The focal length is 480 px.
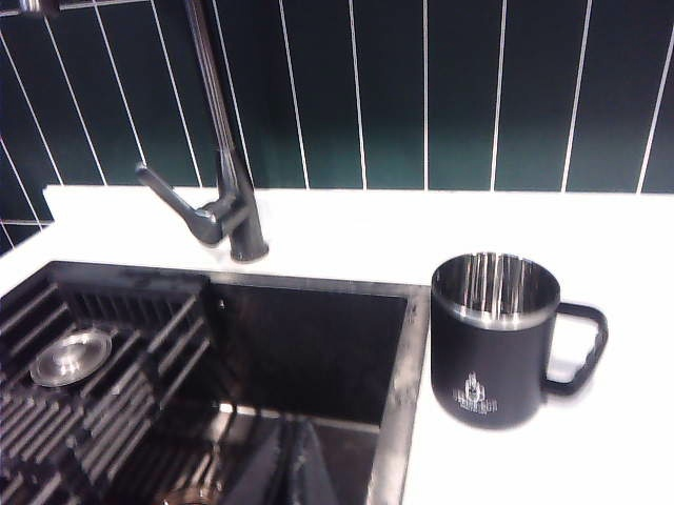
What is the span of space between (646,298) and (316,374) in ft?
1.171

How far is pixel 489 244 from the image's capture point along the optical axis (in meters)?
0.579

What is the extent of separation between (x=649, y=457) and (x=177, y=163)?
0.592 m

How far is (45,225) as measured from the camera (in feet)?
2.501

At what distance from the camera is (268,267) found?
58.0 cm

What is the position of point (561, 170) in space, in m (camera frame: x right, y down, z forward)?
(0.244, -0.090, 0.538)

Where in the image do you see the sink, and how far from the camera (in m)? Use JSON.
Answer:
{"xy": [305, 347], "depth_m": 0.556}

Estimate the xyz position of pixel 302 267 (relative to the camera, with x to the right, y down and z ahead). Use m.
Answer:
(-0.048, 0.020, 0.572)

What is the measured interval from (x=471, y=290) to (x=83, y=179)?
1.936 ft

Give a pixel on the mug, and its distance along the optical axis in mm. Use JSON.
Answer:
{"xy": [495, 337], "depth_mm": 301}

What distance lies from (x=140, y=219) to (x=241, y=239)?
0.199 m

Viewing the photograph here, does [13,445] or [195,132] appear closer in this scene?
[13,445]

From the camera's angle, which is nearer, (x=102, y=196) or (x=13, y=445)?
(x=13, y=445)

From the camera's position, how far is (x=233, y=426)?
2.058 feet

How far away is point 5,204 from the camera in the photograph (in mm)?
763

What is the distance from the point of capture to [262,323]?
1.814 feet

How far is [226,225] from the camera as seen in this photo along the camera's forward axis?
531 millimetres

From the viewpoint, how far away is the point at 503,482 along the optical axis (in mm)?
319

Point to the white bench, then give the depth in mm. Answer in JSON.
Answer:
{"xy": [590, 442], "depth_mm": 338}

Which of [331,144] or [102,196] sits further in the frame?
[102,196]
